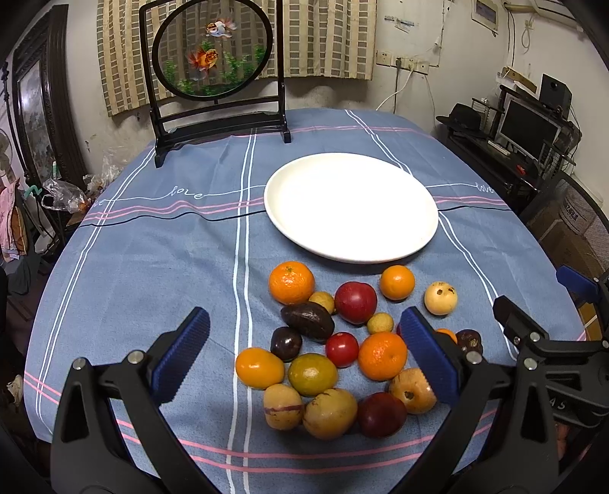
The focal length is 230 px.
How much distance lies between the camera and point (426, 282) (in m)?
0.250

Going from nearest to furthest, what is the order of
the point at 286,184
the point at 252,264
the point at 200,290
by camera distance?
the point at 200,290, the point at 252,264, the point at 286,184

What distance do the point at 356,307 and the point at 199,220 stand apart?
0.246m

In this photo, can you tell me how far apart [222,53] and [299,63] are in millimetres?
621

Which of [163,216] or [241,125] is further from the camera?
[241,125]

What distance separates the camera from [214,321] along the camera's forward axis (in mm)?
222

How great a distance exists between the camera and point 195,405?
0.512ft

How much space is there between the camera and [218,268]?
0.849 ft

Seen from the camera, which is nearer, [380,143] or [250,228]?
[250,228]

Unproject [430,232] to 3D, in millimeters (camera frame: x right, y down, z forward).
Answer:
(164, -12, 274)

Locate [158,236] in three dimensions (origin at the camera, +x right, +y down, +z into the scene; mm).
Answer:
(-215, -8, 298)

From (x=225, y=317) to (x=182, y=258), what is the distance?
108mm

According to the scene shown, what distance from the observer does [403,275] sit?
0.226m

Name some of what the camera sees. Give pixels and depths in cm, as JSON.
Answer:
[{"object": "blue striped tablecloth", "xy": [160, 266], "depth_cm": 26.7}, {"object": "dark oval avocado-like fruit", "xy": [307, 321], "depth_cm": 18.9}, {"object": "round white plate", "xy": [282, 228], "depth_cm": 27.1}]

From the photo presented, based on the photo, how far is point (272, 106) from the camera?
3.521 feet

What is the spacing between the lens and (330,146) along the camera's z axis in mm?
503

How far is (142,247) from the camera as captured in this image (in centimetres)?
28.7

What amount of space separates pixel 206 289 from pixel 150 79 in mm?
545
